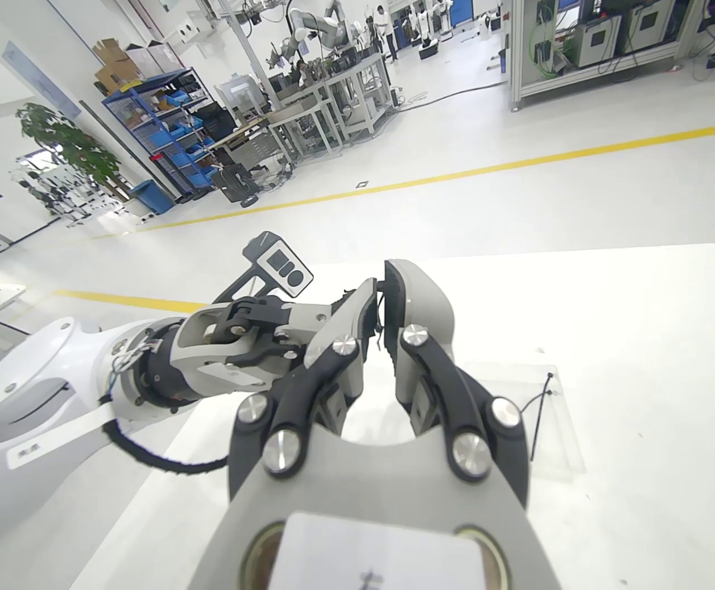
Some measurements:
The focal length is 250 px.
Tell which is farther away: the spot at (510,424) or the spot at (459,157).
the spot at (459,157)
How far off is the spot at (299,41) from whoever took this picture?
2.79 m
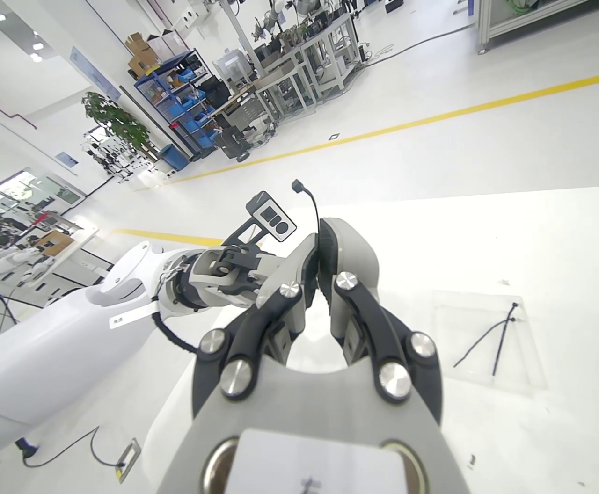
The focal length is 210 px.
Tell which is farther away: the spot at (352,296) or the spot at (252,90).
the spot at (252,90)
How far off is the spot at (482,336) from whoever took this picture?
0.26 m
